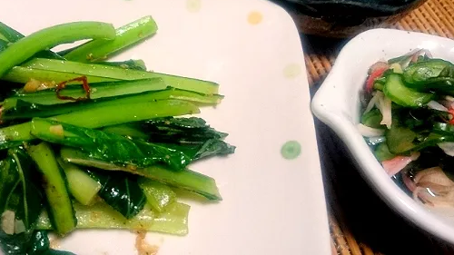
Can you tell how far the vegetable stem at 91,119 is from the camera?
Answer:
The camera is 25.1 cm from the vegetable stem at 91,119.
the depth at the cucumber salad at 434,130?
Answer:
25.4 cm or so.
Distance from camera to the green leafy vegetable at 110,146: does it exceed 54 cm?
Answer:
no
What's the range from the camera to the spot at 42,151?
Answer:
23.9 cm from the camera.
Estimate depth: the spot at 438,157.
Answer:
Its depth is about 26.0 cm.
